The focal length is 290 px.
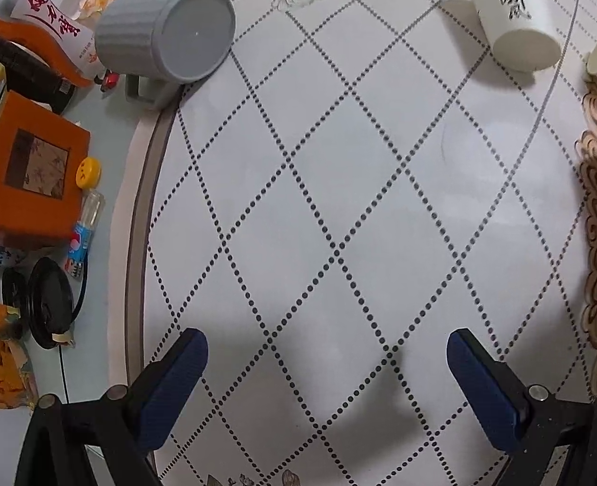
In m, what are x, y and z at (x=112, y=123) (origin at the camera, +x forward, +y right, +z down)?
(0.224, -0.183, -0.114)

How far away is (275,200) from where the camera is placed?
0.550ft

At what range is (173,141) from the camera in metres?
0.193

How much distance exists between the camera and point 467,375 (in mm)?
84

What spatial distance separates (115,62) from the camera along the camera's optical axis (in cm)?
16.5

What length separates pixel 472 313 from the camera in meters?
0.134

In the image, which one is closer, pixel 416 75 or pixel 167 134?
pixel 416 75

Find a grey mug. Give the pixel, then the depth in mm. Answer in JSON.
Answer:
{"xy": [167, 34], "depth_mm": 136}

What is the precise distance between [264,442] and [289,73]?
0.799 feet

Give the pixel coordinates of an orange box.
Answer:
(24,170)

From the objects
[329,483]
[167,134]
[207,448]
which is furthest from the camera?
[167,134]

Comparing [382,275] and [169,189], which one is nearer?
[382,275]

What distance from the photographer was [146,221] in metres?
0.190

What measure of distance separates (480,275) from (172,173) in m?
0.206

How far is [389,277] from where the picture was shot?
14.7 centimetres

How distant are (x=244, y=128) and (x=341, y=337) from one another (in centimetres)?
14.1

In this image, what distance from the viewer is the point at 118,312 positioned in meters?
0.189

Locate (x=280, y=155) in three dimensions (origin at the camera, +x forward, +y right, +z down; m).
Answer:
(0.170, -0.011, -0.053)

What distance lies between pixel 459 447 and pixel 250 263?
0.170 m

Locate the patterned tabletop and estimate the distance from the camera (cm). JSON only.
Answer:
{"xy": [333, 189], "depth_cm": 16.0}
